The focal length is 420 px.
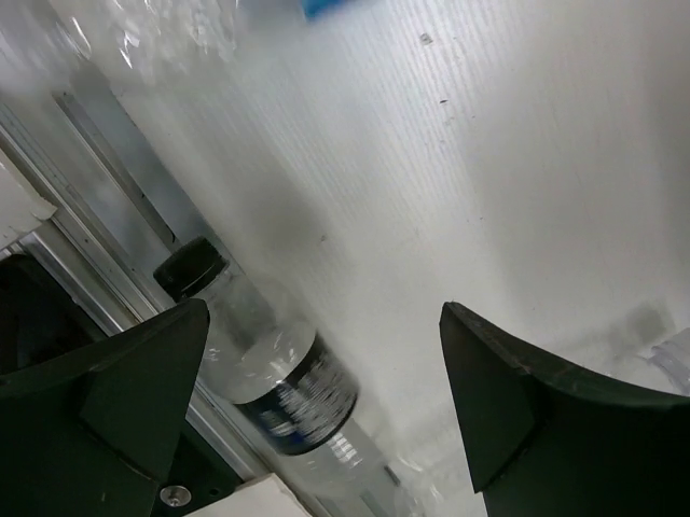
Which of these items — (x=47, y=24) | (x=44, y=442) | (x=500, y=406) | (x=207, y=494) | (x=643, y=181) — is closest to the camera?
(x=44, y=442)

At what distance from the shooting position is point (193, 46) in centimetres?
18.1

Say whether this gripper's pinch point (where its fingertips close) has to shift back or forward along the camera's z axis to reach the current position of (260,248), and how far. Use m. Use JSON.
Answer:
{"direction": "forward", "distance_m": 0.072}

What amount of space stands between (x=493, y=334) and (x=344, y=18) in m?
0.148

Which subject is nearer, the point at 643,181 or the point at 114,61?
the point at 114,61

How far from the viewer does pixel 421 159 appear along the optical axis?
0.210m

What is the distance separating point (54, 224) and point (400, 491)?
287 millimetres

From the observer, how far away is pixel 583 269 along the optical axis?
0.243 meters

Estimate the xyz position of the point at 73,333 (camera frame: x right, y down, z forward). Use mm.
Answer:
(-142, 38, 227)

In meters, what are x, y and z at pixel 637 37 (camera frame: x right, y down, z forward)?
(0.140, -0.105, 0.195)

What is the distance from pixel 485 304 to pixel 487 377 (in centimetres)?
15.4

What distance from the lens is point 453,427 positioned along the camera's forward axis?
285mm

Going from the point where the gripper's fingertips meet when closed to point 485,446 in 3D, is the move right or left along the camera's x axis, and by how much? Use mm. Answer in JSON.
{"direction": "right", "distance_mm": 42}

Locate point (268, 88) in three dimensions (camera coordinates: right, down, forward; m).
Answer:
(-0.031, -0.078, 0.190)

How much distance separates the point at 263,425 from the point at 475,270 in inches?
5.61

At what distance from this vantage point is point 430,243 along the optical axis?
229mm

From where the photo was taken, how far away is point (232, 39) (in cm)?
18.1

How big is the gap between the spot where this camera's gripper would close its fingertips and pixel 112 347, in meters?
0.070

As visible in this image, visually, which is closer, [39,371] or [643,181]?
[39,371]

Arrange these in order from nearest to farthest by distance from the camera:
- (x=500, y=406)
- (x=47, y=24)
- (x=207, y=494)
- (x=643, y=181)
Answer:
(x=500, y=406) → (x=47, y=24) → (x=643, y=181) → (x=207, y=494)

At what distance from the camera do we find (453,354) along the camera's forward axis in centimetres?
13.4

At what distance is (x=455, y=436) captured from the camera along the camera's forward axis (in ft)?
0.949

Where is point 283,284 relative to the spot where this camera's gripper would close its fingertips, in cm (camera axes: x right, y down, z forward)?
(-2.4, -0.5, 8.2)

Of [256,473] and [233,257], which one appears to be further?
[256,473]

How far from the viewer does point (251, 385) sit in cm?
21.2

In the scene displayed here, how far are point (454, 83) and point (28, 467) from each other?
0.203 m

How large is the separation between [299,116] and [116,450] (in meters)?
0.154
